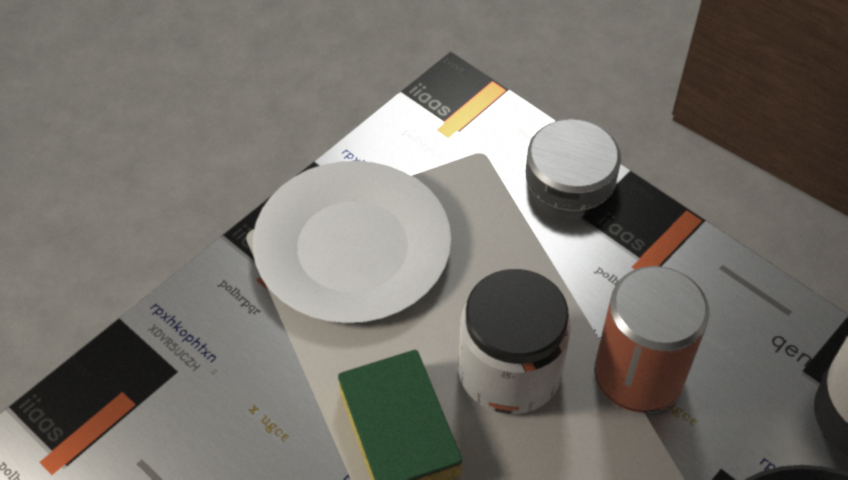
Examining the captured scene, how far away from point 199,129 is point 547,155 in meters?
1.354

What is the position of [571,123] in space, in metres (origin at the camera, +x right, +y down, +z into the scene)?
(0.135, -0.107, 1.086)

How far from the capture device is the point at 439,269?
40.02 inches

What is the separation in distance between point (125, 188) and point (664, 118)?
3.414 ft

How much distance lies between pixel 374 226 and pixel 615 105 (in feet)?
4.487

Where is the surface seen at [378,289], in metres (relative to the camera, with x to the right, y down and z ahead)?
(-0.039, 0.042, 1.017)

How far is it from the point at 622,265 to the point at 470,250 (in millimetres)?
134

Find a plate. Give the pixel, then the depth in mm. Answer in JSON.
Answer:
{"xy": [351, 241], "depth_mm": 1048}

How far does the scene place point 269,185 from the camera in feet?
7.279

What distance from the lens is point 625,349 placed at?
888 millimetres

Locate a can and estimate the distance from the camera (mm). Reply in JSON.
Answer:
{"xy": [572, 164], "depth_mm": 1059}

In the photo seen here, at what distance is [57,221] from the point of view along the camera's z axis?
7.120 ft

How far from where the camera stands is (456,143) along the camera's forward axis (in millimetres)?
1118

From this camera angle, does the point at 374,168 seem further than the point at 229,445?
Yes

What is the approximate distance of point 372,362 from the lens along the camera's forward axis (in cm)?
95.0

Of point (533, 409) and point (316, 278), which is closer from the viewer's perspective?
point (533, 409)

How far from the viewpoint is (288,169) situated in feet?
7.351

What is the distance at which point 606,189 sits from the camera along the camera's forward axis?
3.475 ft
